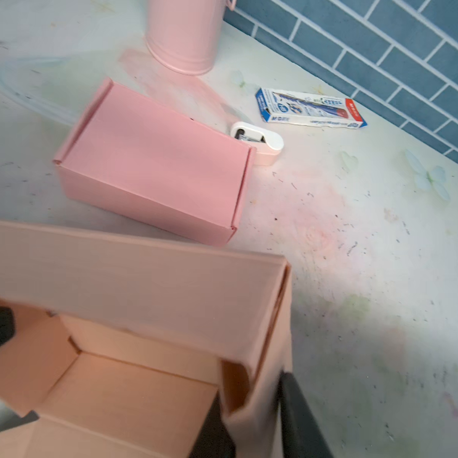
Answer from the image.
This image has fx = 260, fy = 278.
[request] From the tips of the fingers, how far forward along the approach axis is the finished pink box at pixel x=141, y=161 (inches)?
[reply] ~6.8 inches
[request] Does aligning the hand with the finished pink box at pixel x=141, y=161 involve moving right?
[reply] no
